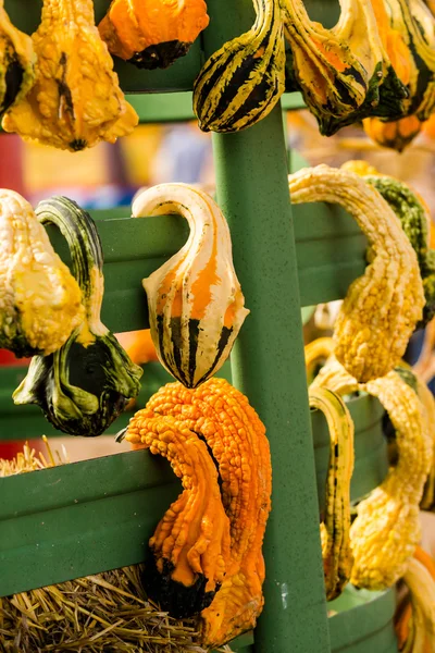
Tell me how wide the orange and white gourd near (194, 286) is. [meters]
Answer:
0.08 metres
Tell me the distance from the viewpoint to the decorative gourd near (237, 500). [meters]
Answer:
1.40 metres
From end to end, how long is the decorative gourd near (237, 500)? [meters]
Answer:
0.22 metres
Estimate the actual length of the green bumpy gourd near (89, 347). [meters]
Answer:
0.18 metres
What is the maximum extent of the orange and white gourd near (194, 286)? [meters]
Answer:
0.16 metres
